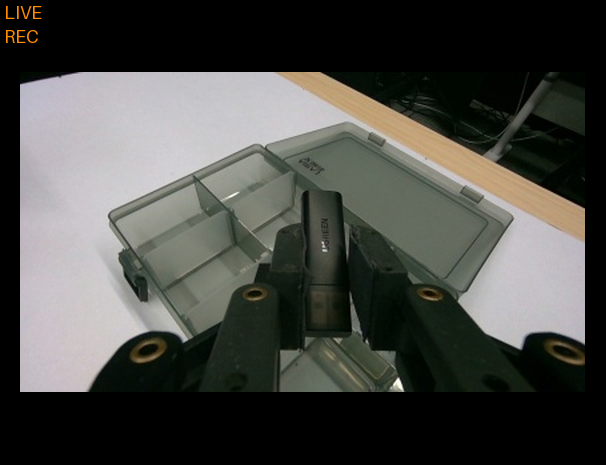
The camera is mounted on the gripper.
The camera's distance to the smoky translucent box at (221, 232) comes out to 0.21 meters.
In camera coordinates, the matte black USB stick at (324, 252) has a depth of 0.09 meters.
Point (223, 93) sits 0.38 meters from the camera.
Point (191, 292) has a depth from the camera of 0.20 meters.
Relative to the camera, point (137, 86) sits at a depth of 0.38 meters.
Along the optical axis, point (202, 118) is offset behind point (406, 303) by 0.28 meters.
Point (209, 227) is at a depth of 0.20 meters.
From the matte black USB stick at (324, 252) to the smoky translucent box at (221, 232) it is 0.14 meters.
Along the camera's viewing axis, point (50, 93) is 0.35 meters out.
